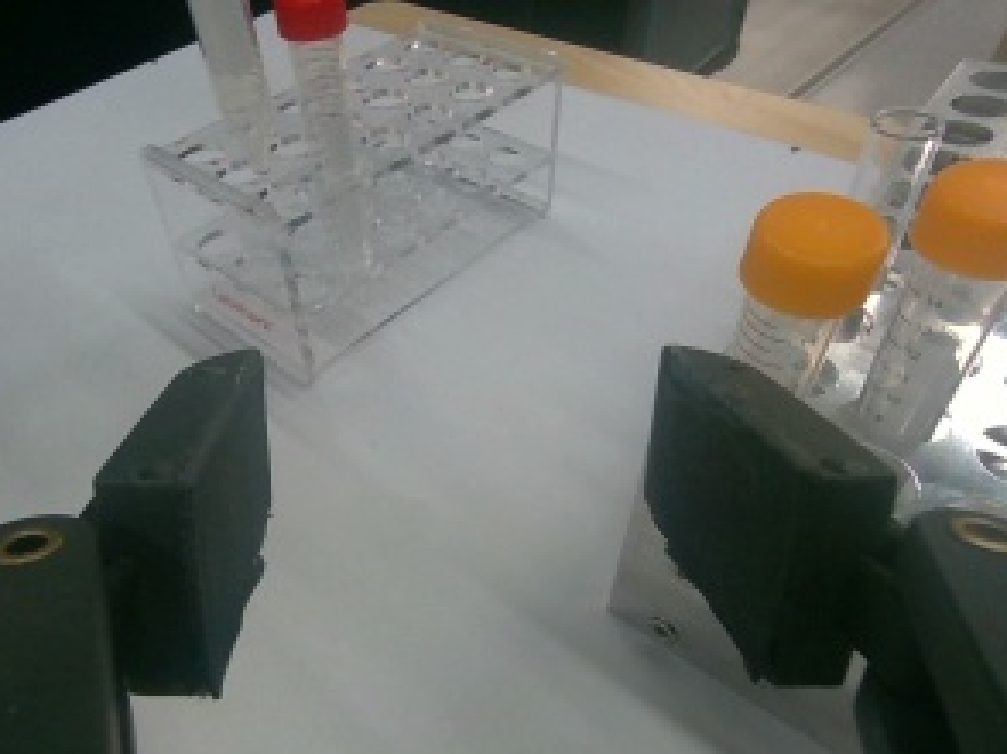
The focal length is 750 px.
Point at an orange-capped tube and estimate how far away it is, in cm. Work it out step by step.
Position in the image: (816, 238)
Opposite edges: (743, 247), (849, 310)
Apparent span = √((849 − 743)² + (310 − 247)²) = 123 px
Real span ≈ 1.9 cm
Depth = focal length × real span / apparent span = 750 × 1.9 / 123 = 11.6 cm
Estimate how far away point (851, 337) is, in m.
0.18
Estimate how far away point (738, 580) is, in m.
0.08
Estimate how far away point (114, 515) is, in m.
0.07
